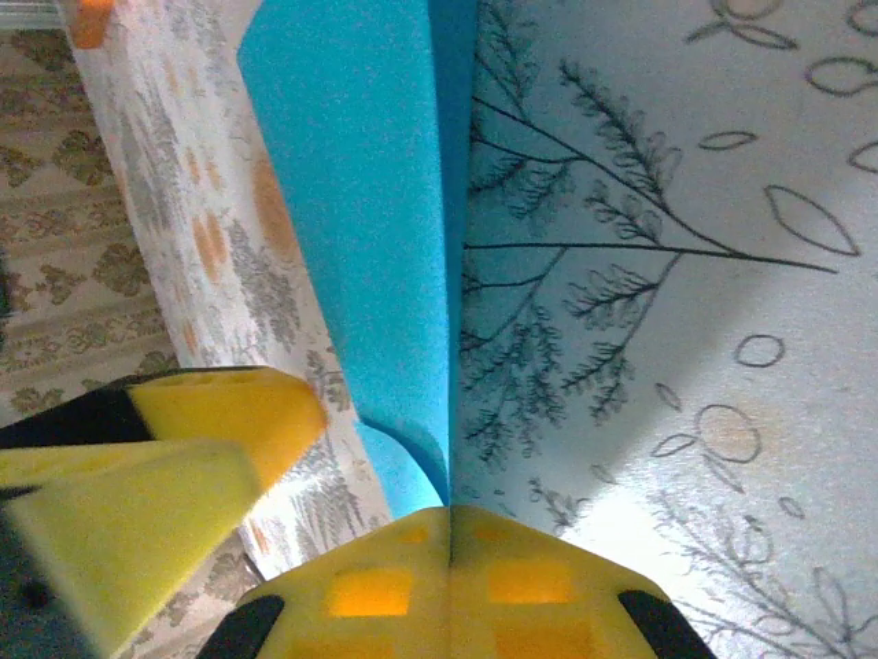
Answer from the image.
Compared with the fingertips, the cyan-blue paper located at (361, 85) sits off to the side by 1.8 cm left.
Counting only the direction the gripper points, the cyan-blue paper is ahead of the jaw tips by 5.5 cm.
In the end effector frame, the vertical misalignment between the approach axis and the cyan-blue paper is 7.1 cm up.
